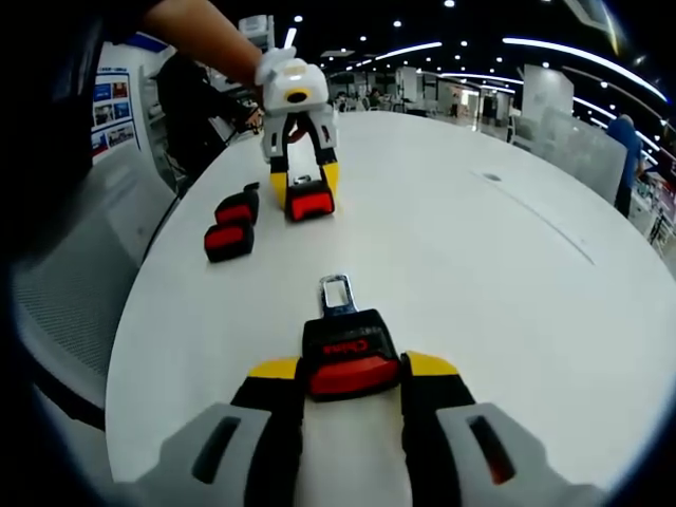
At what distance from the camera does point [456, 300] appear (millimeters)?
154 millimeters, roughly.
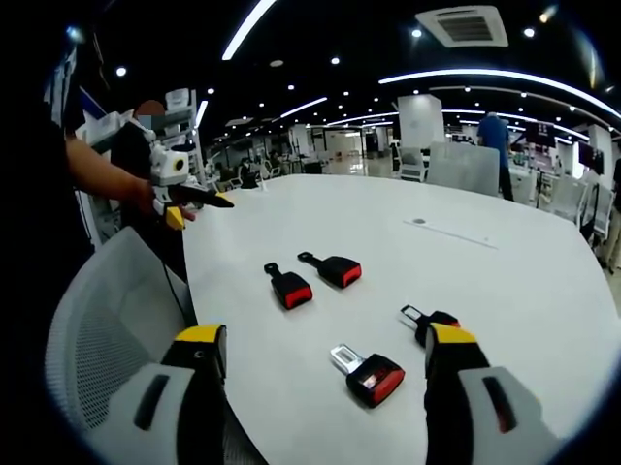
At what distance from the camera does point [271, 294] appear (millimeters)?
344 millimeters, roughly.
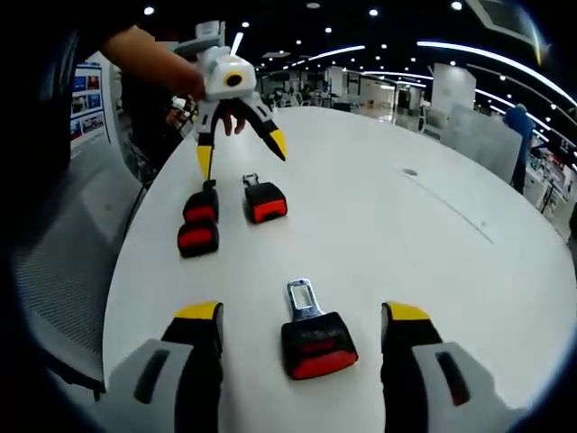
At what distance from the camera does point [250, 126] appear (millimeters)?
833 millimeters, roughly.
